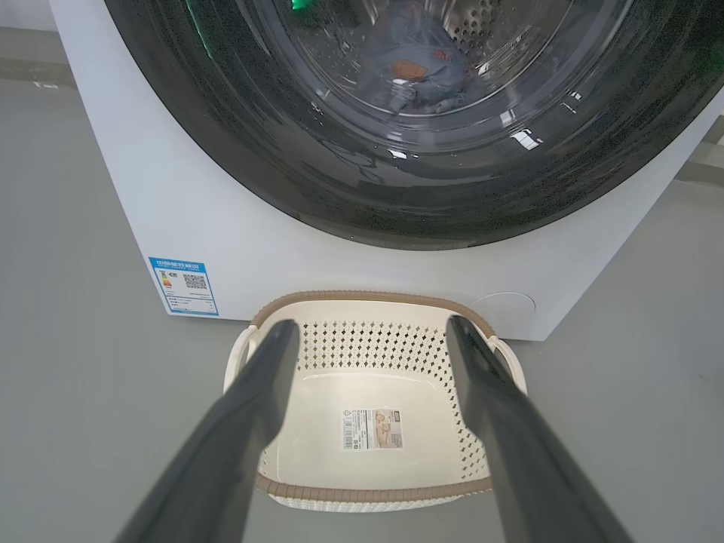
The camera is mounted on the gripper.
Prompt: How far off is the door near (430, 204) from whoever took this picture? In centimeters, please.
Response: It's about 34.5 centimeters away.

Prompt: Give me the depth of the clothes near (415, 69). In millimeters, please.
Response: The camera is 388 millimeters from the clothes near (415, 69).

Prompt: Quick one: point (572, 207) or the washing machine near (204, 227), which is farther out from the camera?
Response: The washing machine near (204, 227) is more distant.

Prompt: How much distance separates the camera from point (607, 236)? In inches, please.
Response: Approximately 16.3 inches.

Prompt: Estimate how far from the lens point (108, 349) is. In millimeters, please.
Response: About 493 millimeters from the camera.

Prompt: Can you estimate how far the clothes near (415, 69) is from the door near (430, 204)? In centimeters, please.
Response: They're about 16.0 centimeters apart.

